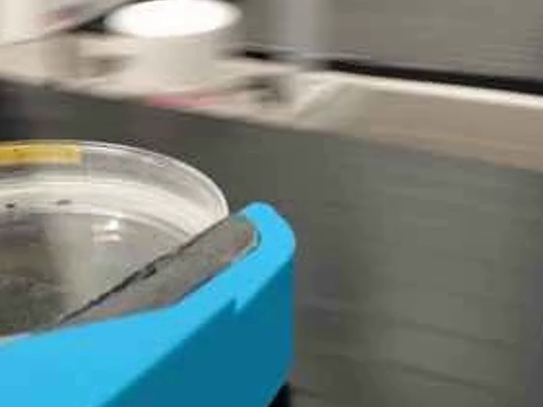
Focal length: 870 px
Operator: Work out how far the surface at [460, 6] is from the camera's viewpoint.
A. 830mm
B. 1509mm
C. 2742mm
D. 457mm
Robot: D.
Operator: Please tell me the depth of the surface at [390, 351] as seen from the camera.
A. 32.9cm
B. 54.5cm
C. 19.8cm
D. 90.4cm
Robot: C.
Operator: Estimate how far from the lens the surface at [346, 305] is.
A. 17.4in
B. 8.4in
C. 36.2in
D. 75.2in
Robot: B.
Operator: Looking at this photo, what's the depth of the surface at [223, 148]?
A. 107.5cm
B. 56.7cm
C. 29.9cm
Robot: C.
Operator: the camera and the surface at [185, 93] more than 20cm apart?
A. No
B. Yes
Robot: B.
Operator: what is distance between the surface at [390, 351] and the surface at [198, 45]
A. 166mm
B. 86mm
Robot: A.
